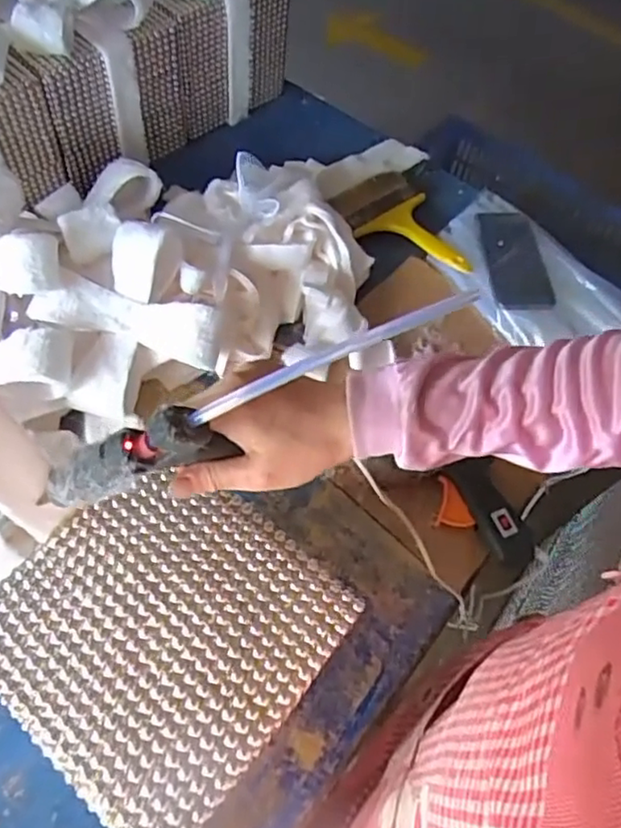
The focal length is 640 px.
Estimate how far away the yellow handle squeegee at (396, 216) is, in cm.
89.0
